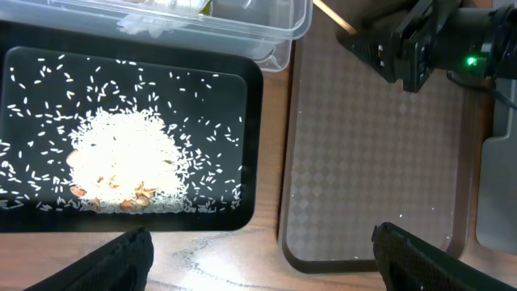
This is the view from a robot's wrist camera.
Only counting the approach direction, the black tray @ (27,40) is forward of the fingertip plane by 20.5 centimeters.
The black tray @ (27,40) is positioned to the gripper's left.
